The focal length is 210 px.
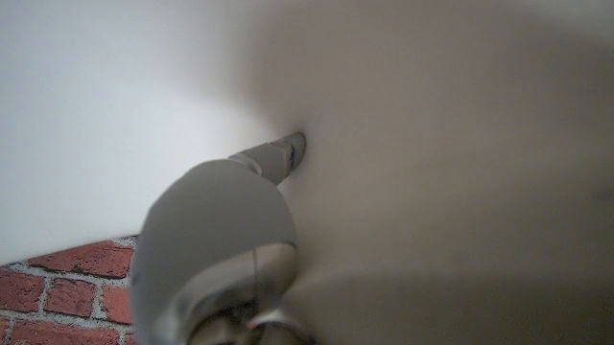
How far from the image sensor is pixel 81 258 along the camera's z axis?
0.391 metres

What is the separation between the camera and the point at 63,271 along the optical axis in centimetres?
38.7

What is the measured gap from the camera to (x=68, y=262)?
1.276 feet

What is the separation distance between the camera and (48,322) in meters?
0.375

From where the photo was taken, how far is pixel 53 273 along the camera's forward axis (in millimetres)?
386
